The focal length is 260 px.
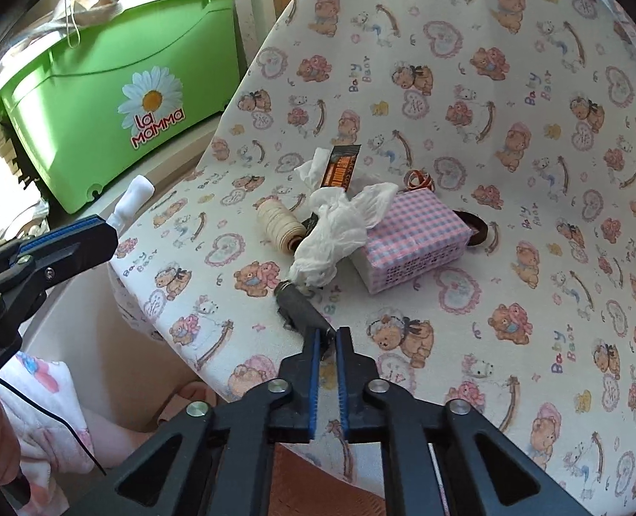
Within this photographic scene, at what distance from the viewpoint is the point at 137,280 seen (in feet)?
0.606

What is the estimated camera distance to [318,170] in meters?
0.174

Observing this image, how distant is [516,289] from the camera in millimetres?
139

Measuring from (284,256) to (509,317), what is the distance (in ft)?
0.512

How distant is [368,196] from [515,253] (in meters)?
0.130

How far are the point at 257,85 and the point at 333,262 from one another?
21.6cm

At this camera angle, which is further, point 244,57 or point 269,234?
point 244,57

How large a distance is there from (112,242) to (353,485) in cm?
16.4

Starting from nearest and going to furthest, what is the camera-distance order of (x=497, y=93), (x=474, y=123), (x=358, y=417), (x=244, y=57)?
(x=358, y=417) < (x=497, y=93) < (x=474, y=123) < (x=244, y=57)

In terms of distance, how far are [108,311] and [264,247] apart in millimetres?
313

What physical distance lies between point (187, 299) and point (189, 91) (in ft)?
1.209

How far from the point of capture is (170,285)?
178mm

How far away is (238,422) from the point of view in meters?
0.060

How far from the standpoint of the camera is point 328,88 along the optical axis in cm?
22.7

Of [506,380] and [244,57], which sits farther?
[244,57]

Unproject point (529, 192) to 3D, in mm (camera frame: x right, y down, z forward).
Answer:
(202, -66, 185)

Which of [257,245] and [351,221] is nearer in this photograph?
[351,221]

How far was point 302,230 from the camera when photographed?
0.556 feet

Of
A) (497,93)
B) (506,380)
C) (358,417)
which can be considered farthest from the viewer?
(497,93)

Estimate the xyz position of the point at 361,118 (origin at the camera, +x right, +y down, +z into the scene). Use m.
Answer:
(0.042, -0.140, 0.233)

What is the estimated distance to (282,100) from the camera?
0.791 feet

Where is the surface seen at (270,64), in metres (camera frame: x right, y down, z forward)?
(-0.049, -0.195, 0.207)

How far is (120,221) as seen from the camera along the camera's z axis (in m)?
0.100
